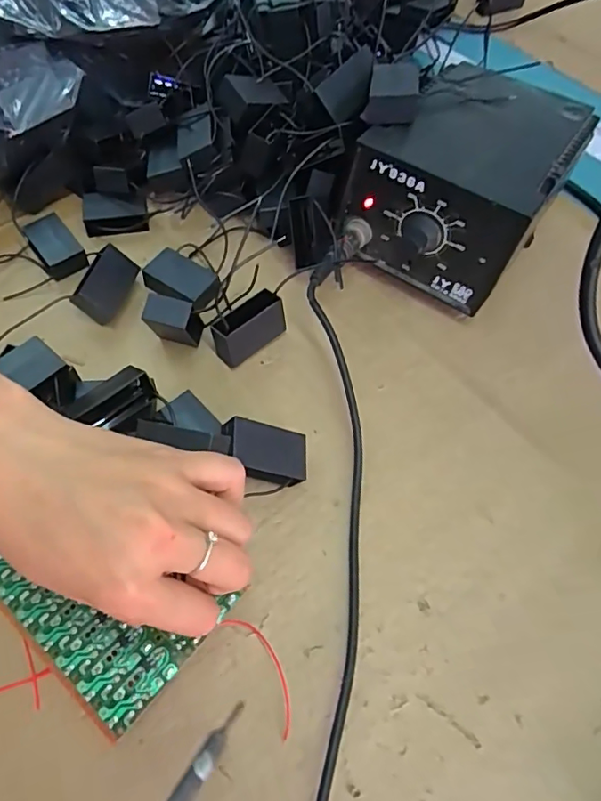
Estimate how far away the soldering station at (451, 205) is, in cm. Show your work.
Opposite edges: (515, 79), (394, 277)
Actual span: about 16.1 cm
Span in the image = sqrt((515 - 394)^2 + (277 - 79)^2) = 232 px
Focal length: about 520 px
Depth = focal length * actual span / span in the image = 520 * 16.1 / 232 = 36.1 cm
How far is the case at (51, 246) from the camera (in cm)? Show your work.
Opposite edges: (38, 218), (73, 273)
Actual span: about 4.8 cm
Span in the image = sqrt((73 - 38)^2 + (273 - 218)^2) = 65 px
Depth = focal length * actual span / span in the image = 520 * 4.8 / 65 = 38.4 cm
